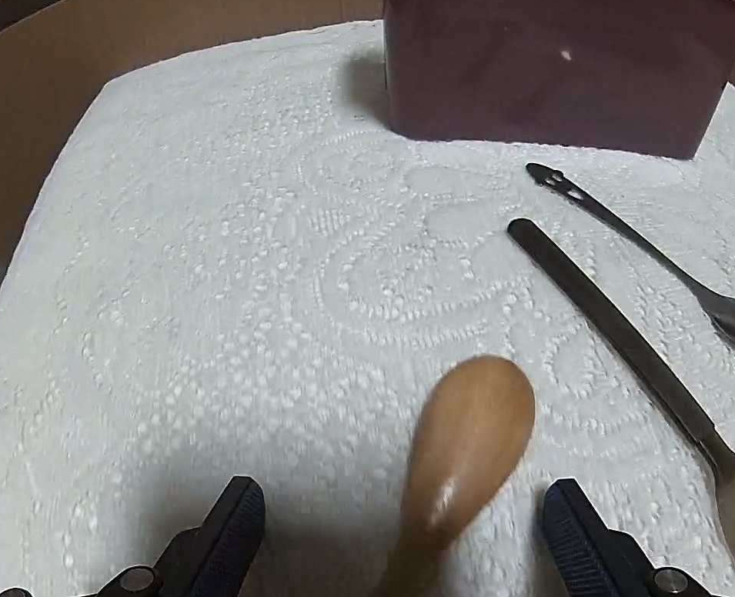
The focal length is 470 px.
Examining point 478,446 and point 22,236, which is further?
point 22,236

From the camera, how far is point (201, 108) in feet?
0.862

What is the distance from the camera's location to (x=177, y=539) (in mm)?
82

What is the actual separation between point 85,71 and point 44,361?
0.313 meters

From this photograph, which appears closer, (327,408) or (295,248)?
(327,408)

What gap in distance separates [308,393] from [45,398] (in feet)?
0.326

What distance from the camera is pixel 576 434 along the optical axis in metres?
0.122

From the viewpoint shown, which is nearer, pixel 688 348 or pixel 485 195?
pixel 688 348

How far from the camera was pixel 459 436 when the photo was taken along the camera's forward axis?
11.6 centimetres

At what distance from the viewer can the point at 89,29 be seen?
0.302m

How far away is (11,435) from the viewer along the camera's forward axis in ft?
0.426

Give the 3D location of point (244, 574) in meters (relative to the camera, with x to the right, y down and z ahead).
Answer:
(-0.030, 0.063, 0.094)

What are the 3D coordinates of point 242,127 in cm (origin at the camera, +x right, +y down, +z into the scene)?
(-6.8, -9.4, 24.1)

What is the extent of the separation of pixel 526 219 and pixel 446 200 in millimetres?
34

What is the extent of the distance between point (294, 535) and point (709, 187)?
25.5cm

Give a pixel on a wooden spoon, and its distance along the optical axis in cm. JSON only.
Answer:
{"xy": [462, 445], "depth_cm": 11.5}

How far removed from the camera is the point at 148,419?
0.133 m

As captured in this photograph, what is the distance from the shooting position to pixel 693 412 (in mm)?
121
